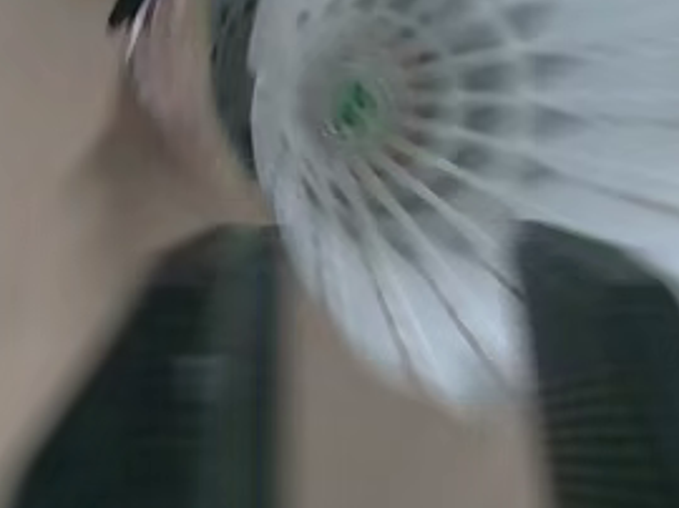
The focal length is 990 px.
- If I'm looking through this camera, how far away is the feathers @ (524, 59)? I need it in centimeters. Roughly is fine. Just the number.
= 15
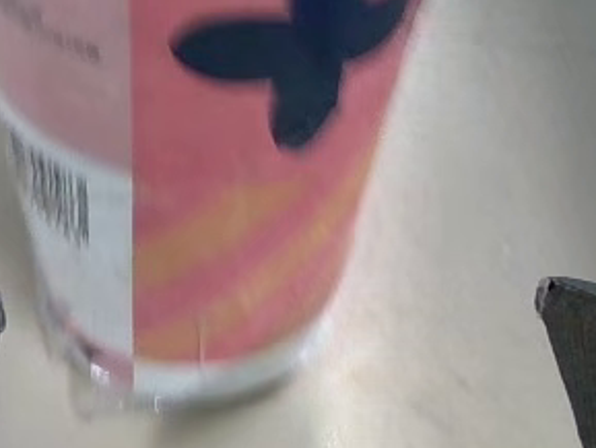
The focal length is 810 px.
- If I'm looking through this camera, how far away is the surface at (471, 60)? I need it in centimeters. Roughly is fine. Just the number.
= 22
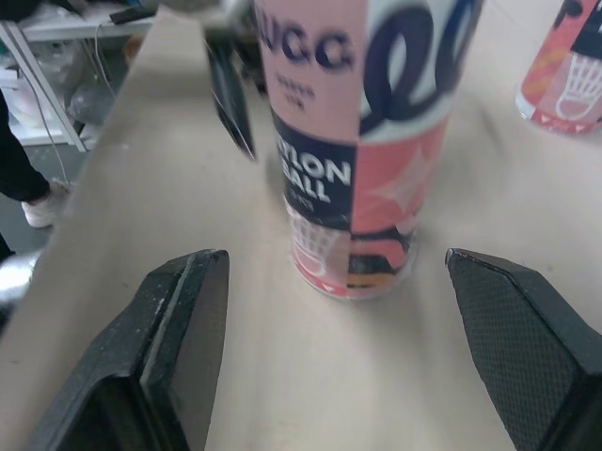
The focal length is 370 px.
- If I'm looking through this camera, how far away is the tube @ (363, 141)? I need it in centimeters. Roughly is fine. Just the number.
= 11
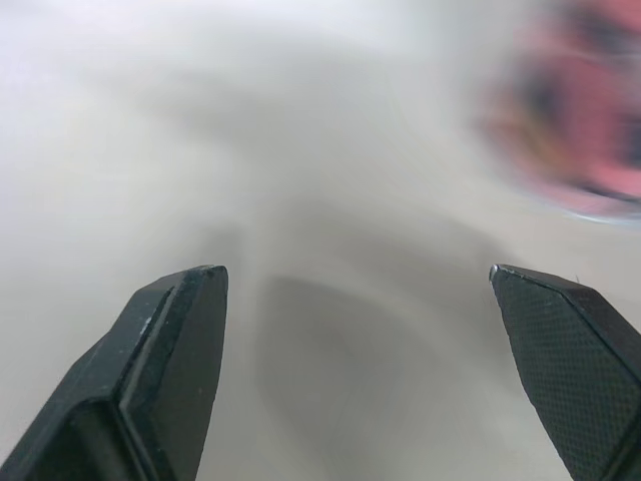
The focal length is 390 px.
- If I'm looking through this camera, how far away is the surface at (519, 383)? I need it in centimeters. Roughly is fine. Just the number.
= 9
